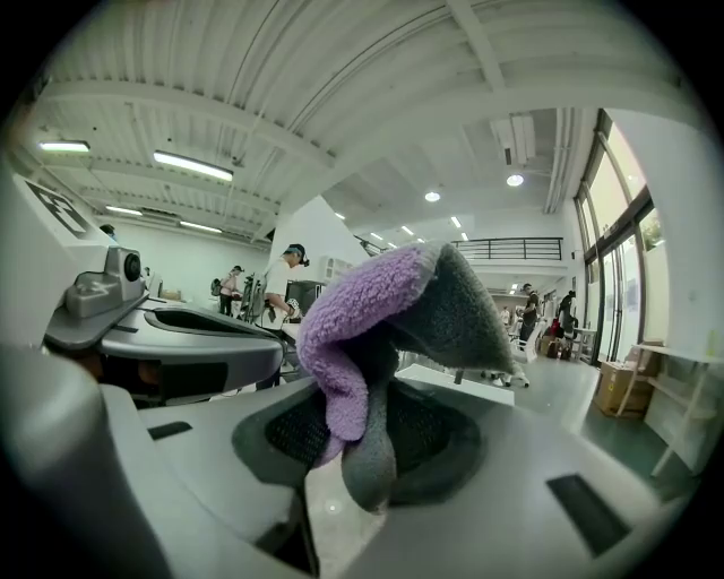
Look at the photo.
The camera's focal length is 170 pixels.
The image puts pixel [261, 256] at a depth of 17.2 feet.
From where the picture was taken, pixel [343, 233] is about 16.0 feet away.
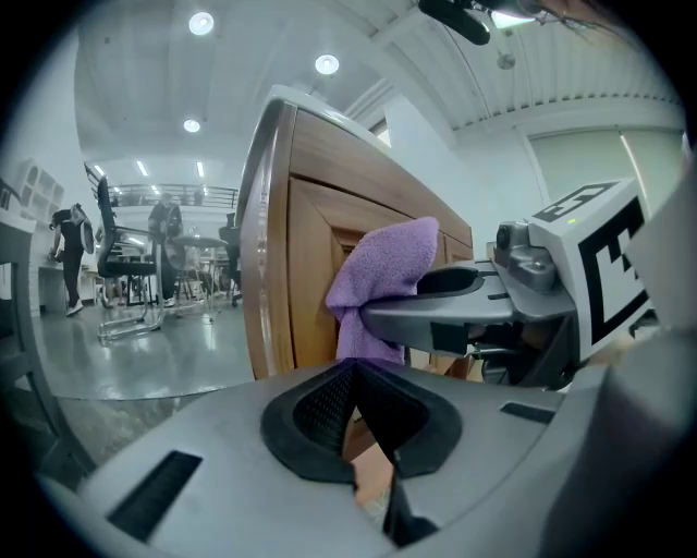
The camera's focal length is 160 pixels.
The image puts pixel [396, 161] at a depth of 0.6 feet.
From where the picture was taken, pixel [317, 246] is about 0.4 feet away.
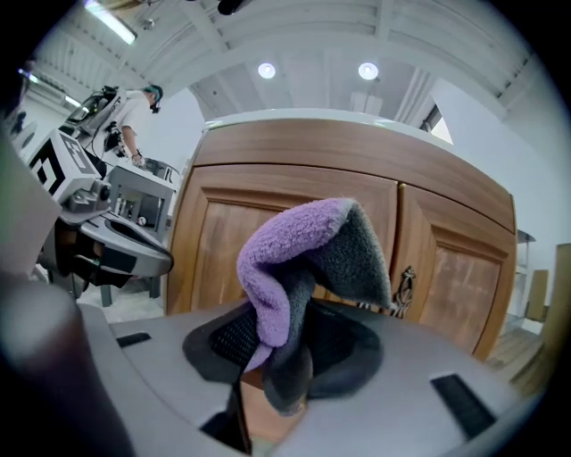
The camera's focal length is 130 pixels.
The image puts pixel [184, 151] at a depth of 9.0 feet.
From where the picture was taken, pixel [368, 267] is about 0.2 feet away.
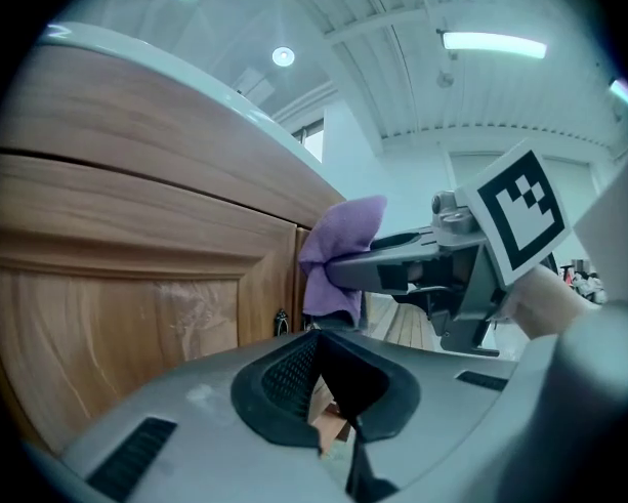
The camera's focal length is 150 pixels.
The image puts pixel [404, 157] at a depth of 7.1 feet.
From where the picture was taken, pixel [395, 155] is about 7.3 feet away.
